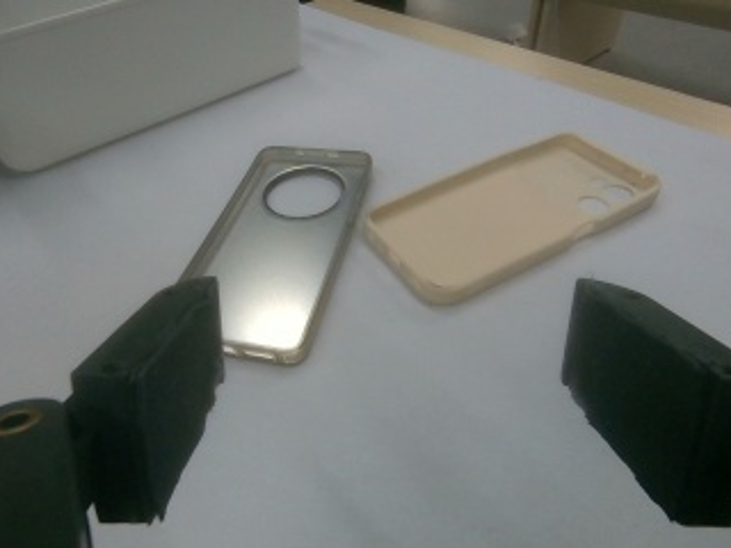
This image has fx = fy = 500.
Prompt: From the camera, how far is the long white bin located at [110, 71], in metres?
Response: 0.349 m

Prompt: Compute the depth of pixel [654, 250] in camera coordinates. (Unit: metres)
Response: 0.272 m

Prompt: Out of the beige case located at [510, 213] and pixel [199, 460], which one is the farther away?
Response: The beige case located at [510, 213]

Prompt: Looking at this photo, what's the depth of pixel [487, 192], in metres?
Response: 0.313 m

